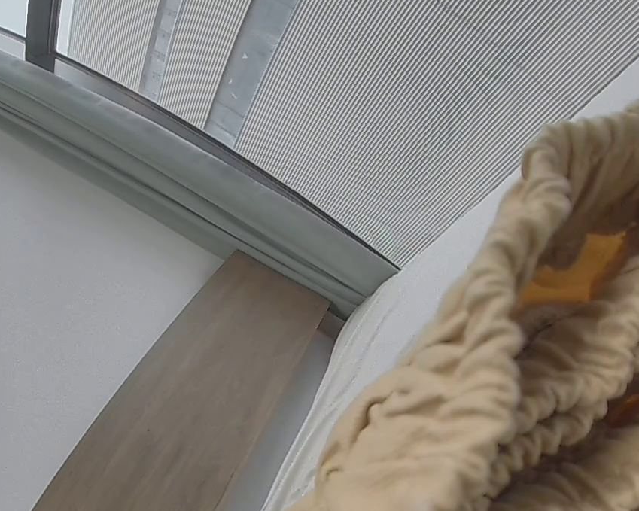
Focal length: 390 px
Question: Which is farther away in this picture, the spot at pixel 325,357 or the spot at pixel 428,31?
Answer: spot at pixel 325,357

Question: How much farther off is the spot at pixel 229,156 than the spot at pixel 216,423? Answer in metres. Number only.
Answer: 0.37

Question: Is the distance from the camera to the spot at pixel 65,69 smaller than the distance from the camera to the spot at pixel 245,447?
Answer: no

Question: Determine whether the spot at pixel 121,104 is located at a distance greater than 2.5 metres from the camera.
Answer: no

